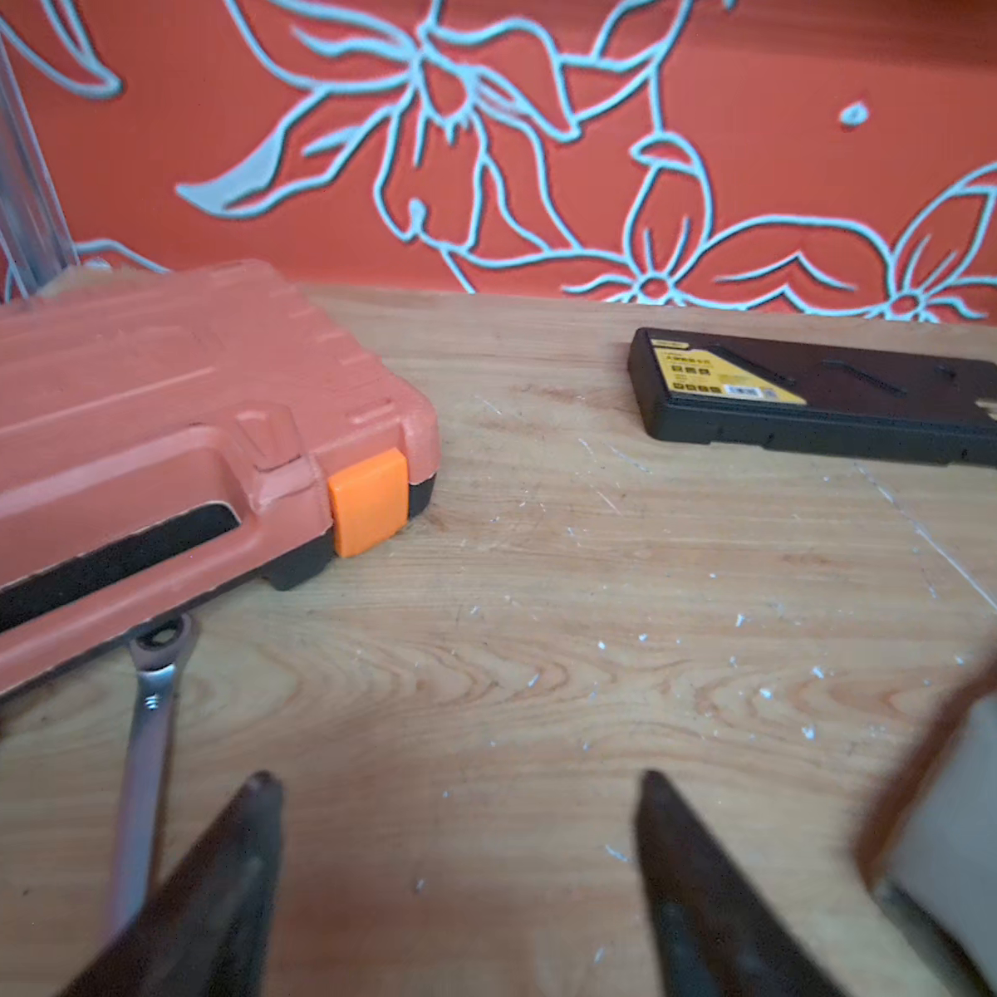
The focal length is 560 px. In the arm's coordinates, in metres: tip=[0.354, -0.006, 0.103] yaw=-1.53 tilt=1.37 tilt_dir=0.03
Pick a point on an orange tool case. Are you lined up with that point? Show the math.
Orange tool case: pixel (2, 450)
Going straight down, the gripper lands at: (451, 954)
Gap right in the image ≈ -0.157 m
Gap up in the image ≈ 0.111 m
Image right, in the arm's axes = (cos(yaw), sin(yaw)) = (cos(-1.53), sin(-1.53)) = (0.041, -0.999)
Image up, in the arm's axes = (-sin(yaw), cos(yaw)) = (0.999, 0.041)
Move = gap right × image right + gap up × image up = -0.157 × (0.041, -0.999) + 0.111 × (0.999, 0.041) = (0.104, 0.161) m
Goal = tip + move = (0.354, -0.006) + (0.104, 0.161) = (0.458, 0.155) m
Length of the move = √(0.104² + 0.161²) = 0.192 m
Lined up (within 0.02 m)? 0.192 ≥ 0.02, so no
